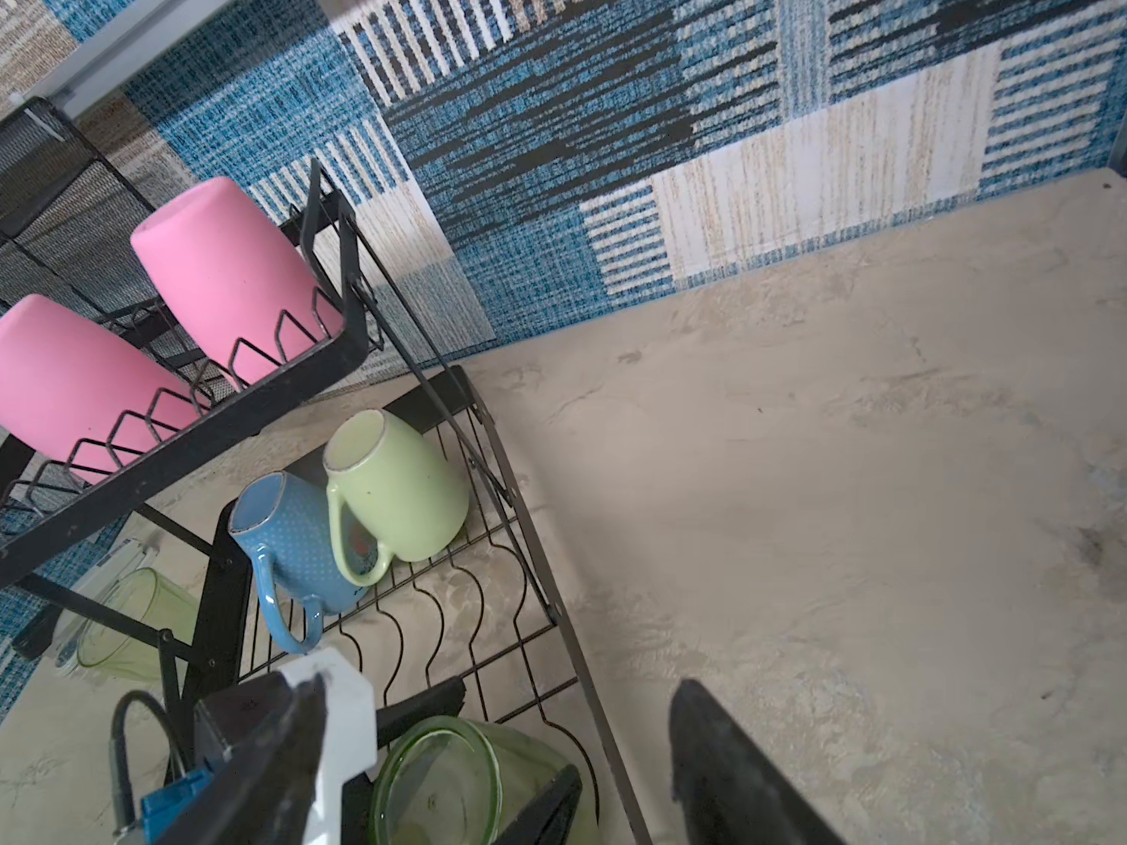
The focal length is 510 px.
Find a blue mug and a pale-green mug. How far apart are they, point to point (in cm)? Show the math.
Blue mug: at (280, 513), depth ~ 37.5 cm
Pale-green mug: at (392, 475), depth ~ 37.3 cm
Difference in the image plane ~ 8.6 cm
Depth difference = 37.5 - 37.3 = 0.2 cm
Total distance = sqrt(difference in the image plane**2 + depth difference**2) = sqrt(8.6**2 + 0.2**2) = 8.6 cm
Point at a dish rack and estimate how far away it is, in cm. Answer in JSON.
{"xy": [463, 614], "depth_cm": 39.2}
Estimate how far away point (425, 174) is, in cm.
50.3
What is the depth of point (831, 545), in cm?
32.3
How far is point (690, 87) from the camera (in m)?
0.425
